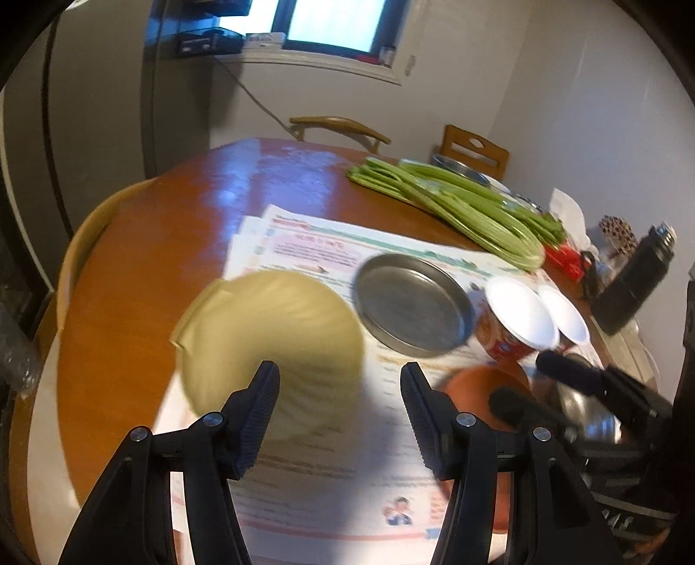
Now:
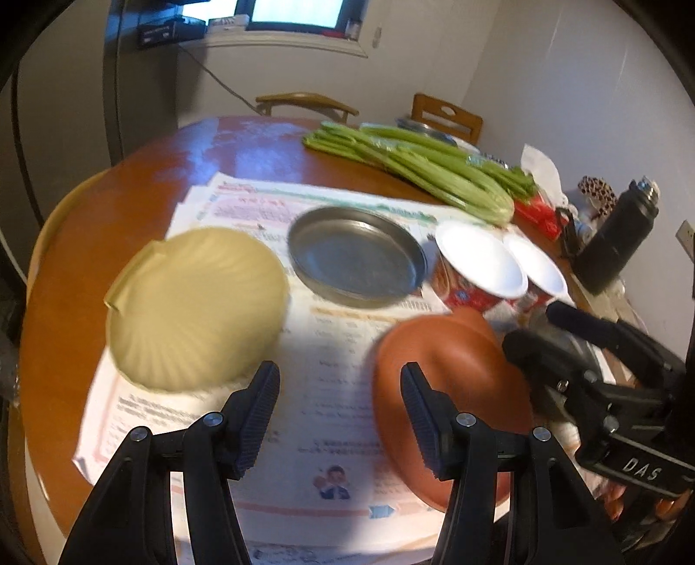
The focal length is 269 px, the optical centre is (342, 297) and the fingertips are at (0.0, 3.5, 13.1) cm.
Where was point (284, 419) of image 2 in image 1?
[356, 458]
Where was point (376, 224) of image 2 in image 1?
[428, 273]
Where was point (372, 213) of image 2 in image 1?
[424, 261]
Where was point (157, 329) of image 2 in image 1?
[229, 371]
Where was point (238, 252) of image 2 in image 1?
[307, 297]
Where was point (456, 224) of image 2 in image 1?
[501, 279]
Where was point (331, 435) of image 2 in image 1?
[397, 471]
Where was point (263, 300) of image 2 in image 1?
[337, 348]
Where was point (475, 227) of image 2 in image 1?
[516, 282]
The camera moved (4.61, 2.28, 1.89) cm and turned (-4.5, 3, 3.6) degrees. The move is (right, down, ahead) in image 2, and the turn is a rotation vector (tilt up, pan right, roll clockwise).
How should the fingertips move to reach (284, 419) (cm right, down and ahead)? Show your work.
Match in image 1: (356, 458)
Lens distortion: too large to triangulate
Estimated depth ≈ 15.6 cm
Right of the camera ≈ -3.7 cm
Down from the camera ≈ 7.8 cm
From the fingertips = (right, down, depth) - fingertips = (-3.7, 7.8, 15.6) - (0.0, 3.5, 13.1) = (-3.7, 4.3, 2.5) cm
Would closing now pinch that exact spot? no
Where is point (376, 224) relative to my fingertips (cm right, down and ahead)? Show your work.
Match in image 1: (428, 273)
Lens distortion: too large to triangulate
Estimated depth ≈ 30.0 cm
Right of the camera ≈ 3.9 cm
Down from the camera ≈ -8.5 cm
From the fingertips = (right, down, depth) - fingertips = (3.9, -8.5, 30.0) - (0.0, 3.5, 13.1) = (3.9, -12.0, 16.9) cm
Would closing now pinch that exact spot? no
